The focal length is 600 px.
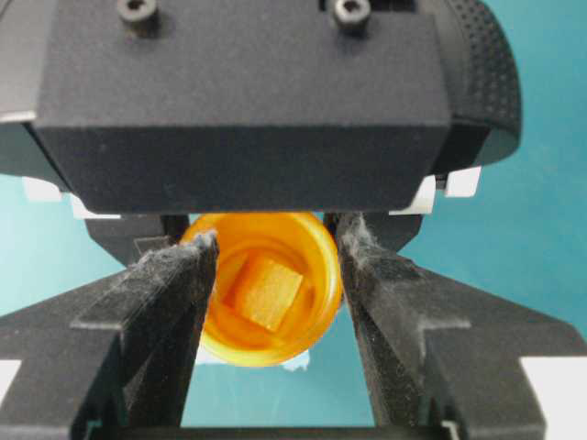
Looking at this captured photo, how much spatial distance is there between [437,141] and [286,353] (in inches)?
5.13

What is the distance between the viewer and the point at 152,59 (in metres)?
0.069

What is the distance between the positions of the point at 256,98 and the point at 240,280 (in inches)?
6.20

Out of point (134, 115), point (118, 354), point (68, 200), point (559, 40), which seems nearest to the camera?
point (134, 115)

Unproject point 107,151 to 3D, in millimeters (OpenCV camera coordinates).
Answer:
(-21, -9, 70)

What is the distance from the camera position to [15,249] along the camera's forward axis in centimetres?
31.3

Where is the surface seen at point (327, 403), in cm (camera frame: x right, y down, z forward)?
(1.9, 9.0, 30.5)

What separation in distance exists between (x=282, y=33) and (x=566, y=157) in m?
0.331

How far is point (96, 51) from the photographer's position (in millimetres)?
68

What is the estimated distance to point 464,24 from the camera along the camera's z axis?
3.23 inches

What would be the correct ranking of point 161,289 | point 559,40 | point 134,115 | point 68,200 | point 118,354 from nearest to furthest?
point 134,115
point 118,354
point 161,289
point 68,200
point 559,40

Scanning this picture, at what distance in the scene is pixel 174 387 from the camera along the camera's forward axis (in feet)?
0.405

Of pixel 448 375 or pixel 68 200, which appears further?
pixel 68 200

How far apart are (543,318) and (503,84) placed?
0.039m

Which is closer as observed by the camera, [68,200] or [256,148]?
[256,148]

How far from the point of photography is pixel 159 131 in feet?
0.220

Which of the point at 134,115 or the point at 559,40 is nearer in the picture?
the point at 134,115

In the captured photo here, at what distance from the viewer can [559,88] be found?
369 mm

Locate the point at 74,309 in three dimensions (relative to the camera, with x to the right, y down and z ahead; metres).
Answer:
(-0.035, 0.013, 0.096)

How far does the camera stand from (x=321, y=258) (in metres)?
0.214

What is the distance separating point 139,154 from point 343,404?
25.9 centimetres

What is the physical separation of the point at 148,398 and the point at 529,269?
0.895ft

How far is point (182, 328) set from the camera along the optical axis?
131 millimetres
